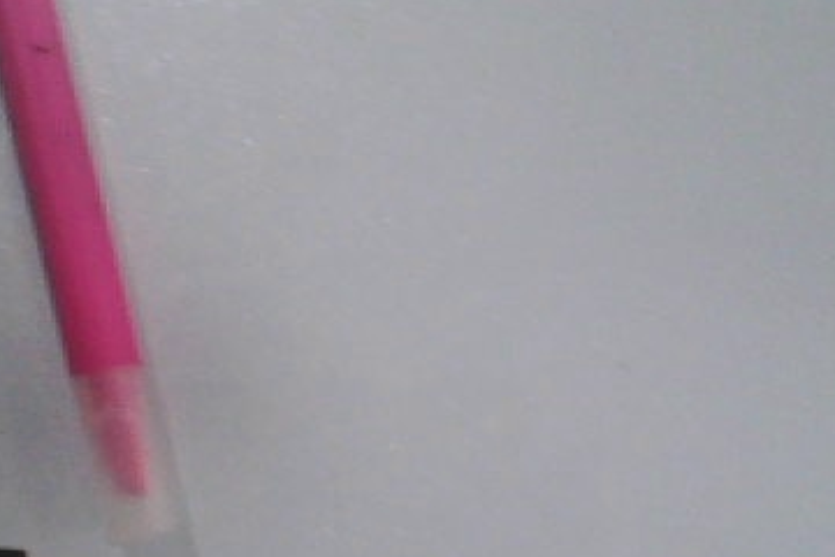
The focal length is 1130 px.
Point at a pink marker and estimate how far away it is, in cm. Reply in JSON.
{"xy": [91, 305], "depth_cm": 23.8}
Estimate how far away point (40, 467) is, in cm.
24.8
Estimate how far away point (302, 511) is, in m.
0.248
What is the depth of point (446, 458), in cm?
25.0
